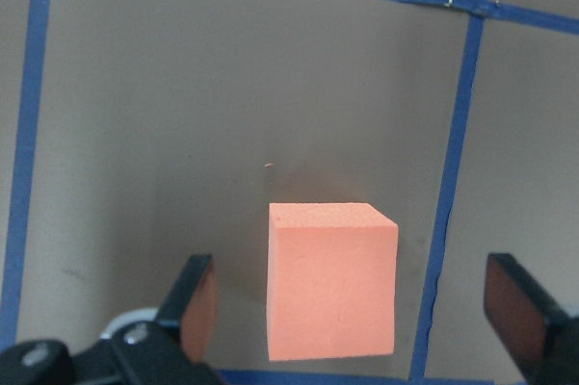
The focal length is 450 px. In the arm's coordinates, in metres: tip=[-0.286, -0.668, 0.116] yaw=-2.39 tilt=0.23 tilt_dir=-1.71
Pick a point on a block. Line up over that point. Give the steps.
Block: pixel (330, 251)
Going straight down, the gripper lands at: (327, 239)
Offset right in the image ≈ 0.002 m
Offset up in the image ≈ -0.006 m
Image right, in the arm's axes = (cos(yaw), sin(yaw)) = (cos(-2.39), sin(-2.39)) = (-0.731, -0.683)
Image up, in the arm's axes = (-sin(yaw), cos(yaw)) = (0.683, -0.731)
Move = offset right × image right + offset up × image up = 0.002 × (-0.731, -0.683) + (-0.006) × (0.683, -0.731) = (-0.006, 0.003) m
Goal = tip + move = (-0.286, -0.668) + (-0.006, 0.003) = (-0.292, -0.665) m
Length of the move = √((-0.006)² + 0.003²) = 0.007 m
Lined up already (within 0.02 m)? 0.007 < 0.02, so yes
